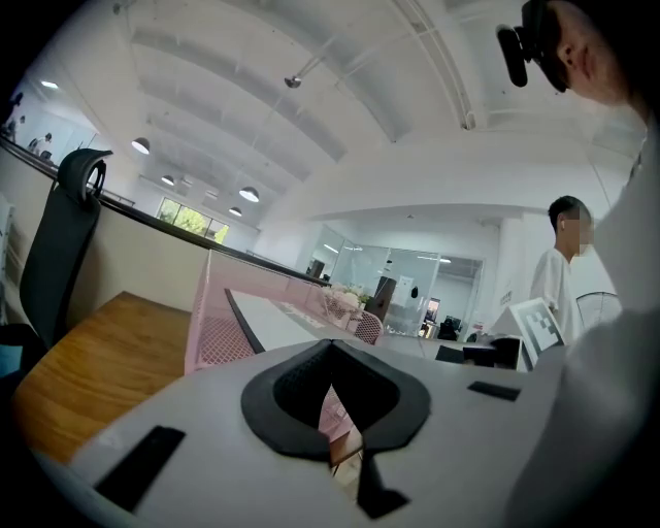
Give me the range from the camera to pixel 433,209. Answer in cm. 152.6 centimetres
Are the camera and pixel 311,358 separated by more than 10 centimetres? no
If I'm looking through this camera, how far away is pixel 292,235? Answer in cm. 364.2 centimetres
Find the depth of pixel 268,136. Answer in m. 2.642 metres
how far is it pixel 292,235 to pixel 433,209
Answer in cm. 297.4 centimetres
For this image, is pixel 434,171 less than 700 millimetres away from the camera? no
